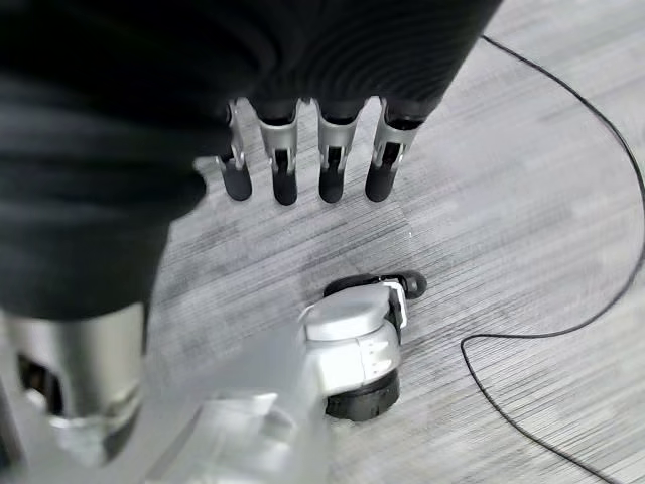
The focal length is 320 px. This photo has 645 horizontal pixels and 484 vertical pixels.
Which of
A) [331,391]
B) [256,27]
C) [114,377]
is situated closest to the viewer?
[256,27]

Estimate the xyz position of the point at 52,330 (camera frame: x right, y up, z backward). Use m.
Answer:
(-0.067, -0.019, -0.084)

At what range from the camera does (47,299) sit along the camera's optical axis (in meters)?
0.082

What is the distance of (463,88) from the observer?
649mm

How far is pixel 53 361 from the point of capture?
0.290 feet

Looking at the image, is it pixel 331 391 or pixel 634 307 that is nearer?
pixel 331 391

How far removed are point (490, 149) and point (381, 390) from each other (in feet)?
1.739

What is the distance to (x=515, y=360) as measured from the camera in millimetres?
605

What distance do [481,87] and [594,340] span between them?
53.8 centimetres

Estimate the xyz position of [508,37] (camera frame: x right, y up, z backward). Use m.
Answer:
(0.410, 0.447, -0.647)

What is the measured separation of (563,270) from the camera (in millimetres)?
612

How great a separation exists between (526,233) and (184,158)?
0.718 meters

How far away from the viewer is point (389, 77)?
0.092 metres

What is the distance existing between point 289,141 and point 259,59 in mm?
85

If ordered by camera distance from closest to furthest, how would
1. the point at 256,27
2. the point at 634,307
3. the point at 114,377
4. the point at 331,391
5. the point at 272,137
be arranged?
1. the point at 256,27
2. the point at 114,377
3. the point at 272,137
4. the point at 331,391
5. the point at 634,307

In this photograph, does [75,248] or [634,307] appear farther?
[634,307]

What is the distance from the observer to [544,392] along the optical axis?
60.0 cm

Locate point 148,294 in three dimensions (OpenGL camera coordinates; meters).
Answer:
(-0.049, -0.012, -0.099)

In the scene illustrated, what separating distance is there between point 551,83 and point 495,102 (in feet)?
0.392

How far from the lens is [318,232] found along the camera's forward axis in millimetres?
654

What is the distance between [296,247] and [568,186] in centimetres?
54.6

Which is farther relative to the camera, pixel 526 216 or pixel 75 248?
pixel 526 216

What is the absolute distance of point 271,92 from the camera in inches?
3.79
